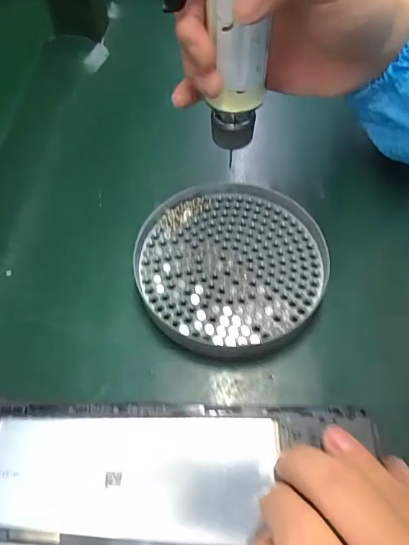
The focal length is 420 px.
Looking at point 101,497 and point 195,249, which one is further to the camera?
point 195,249

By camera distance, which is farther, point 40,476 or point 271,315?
point 271,315

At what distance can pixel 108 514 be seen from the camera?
0.590 ft

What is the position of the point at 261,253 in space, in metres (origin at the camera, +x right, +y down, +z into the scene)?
(0.035, -0.012, 0.265)

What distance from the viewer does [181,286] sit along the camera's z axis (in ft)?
0.830

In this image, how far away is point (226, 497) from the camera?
180 mm

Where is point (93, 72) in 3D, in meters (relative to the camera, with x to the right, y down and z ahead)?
(-0.099, -0.180, 0.382)

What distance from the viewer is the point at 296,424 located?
0.195 meters

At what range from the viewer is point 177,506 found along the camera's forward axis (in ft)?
0.587

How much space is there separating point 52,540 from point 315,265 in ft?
0.631

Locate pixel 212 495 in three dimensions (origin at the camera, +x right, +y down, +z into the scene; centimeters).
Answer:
(0.4, 9.5, 18.0)

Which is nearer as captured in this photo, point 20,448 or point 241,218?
point 20,448

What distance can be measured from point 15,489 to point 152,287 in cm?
12.0

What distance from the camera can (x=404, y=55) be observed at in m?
0.221

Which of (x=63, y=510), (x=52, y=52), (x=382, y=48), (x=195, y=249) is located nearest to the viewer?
(x=63, y=510)

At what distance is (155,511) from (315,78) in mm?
234

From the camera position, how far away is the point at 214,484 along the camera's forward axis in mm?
182

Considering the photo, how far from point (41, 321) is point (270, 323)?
13.5 cm

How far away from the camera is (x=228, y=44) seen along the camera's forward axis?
0.676ft

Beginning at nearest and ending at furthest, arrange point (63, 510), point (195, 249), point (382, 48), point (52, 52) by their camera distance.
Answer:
point (63, 510)
point (382, 48)
point (195, 249)
point (52, 52)

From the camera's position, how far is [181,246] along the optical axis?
268 millimetres

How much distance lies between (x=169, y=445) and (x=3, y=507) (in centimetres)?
7.3

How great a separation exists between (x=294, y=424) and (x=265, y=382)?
0.131 ft
